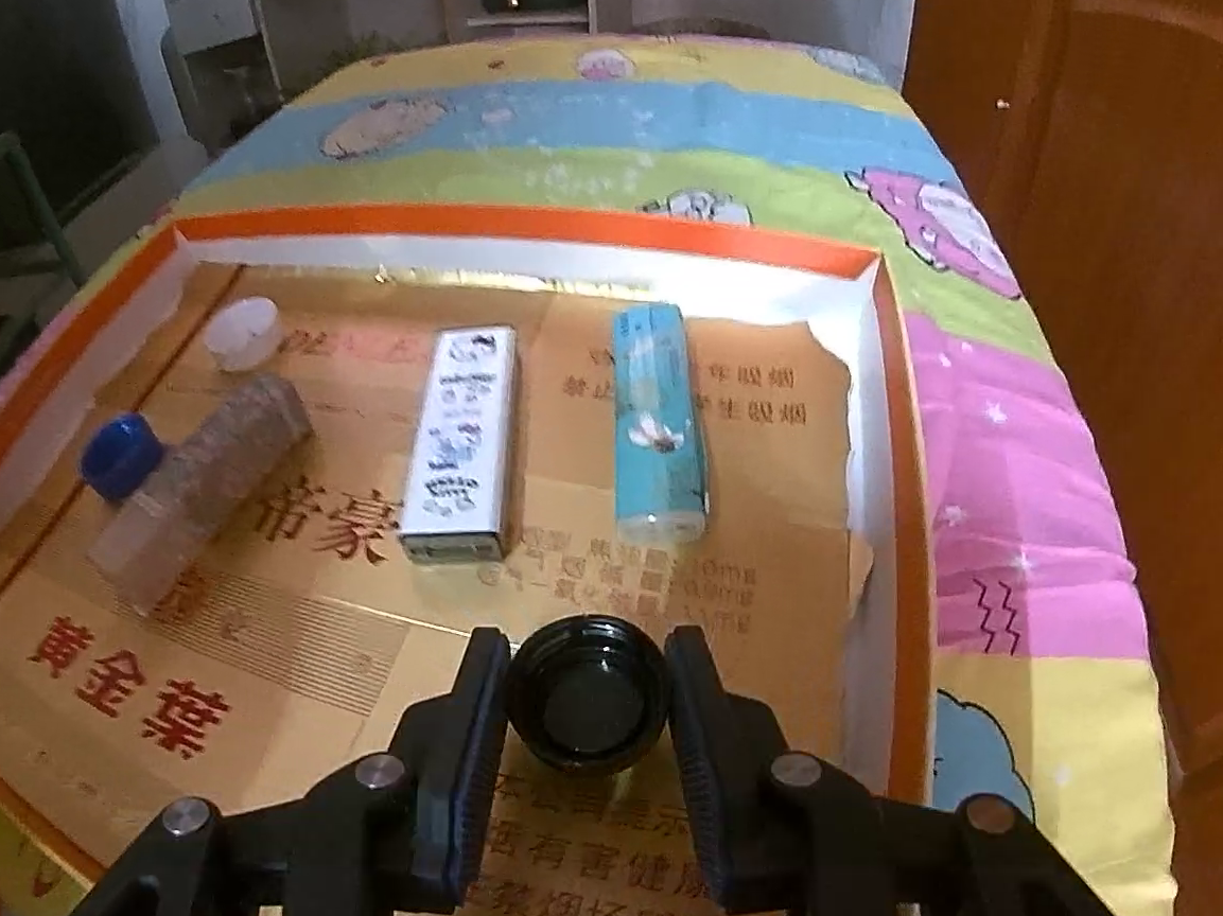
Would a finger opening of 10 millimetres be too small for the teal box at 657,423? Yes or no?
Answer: Yes.
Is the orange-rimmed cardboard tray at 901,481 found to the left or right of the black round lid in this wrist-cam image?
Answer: right
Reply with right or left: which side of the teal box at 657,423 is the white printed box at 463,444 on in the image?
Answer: left
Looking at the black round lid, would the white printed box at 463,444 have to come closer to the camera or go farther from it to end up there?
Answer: closer
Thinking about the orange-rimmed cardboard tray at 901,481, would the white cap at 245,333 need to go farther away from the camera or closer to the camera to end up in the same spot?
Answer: closer
